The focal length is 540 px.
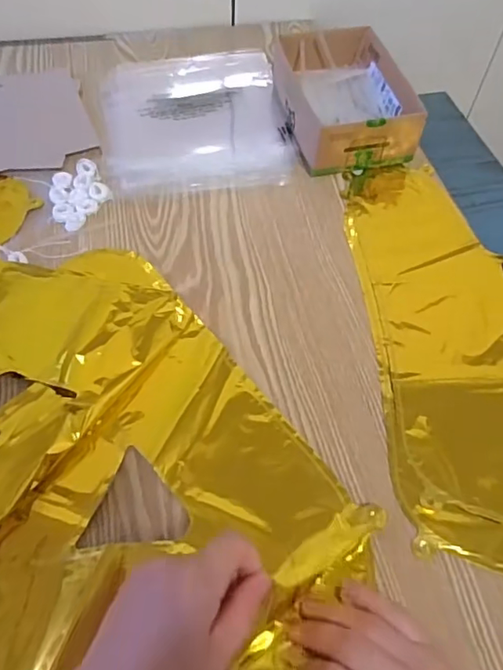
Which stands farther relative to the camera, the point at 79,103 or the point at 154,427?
the point at 79,103

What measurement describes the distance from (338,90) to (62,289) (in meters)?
0.404

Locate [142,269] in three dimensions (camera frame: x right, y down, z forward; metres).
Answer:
(-0.103, -0.064, 0.510)

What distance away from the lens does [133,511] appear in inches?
16.31

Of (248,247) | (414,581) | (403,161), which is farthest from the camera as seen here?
(403,161)

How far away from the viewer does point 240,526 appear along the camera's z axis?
408 millimetres

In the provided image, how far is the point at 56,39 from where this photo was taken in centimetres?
72.3

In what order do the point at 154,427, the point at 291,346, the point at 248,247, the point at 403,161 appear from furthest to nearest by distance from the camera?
the point at 403,161 > the point at 248,247 > the point at 291,346 > the point at 154,427

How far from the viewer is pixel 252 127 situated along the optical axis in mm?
628

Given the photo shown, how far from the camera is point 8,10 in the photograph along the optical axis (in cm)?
69.5

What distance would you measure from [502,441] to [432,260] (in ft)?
0.580

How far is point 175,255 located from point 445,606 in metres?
0.354

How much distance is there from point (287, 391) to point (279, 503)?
87mm

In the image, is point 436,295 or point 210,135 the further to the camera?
point 210,135

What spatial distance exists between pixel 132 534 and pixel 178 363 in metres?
0.129

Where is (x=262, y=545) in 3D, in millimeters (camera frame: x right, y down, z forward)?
(8, 141, 407)

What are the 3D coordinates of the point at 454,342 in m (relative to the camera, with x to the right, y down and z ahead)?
(0.179, 0.002, 0.488)

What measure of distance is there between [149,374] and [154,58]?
48.6 cm

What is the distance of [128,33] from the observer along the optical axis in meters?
0.738

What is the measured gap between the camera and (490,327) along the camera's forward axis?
0.496 m

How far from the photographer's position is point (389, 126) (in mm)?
544

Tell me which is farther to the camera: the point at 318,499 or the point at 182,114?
the point at 182,114

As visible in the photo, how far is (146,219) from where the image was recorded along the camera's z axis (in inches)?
21.72
